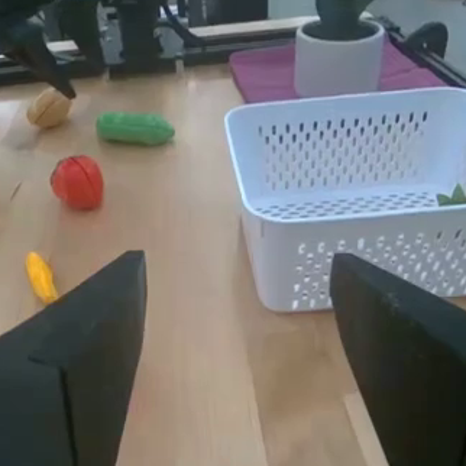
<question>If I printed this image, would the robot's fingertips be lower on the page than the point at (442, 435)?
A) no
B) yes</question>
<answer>A) no</answer>
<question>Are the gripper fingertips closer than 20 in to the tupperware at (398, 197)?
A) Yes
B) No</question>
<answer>A) Yes</answer>
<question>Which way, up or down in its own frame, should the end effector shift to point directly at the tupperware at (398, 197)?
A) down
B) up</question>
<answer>A) down</answer>
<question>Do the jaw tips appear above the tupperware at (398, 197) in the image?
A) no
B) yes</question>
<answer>A) no</answer>
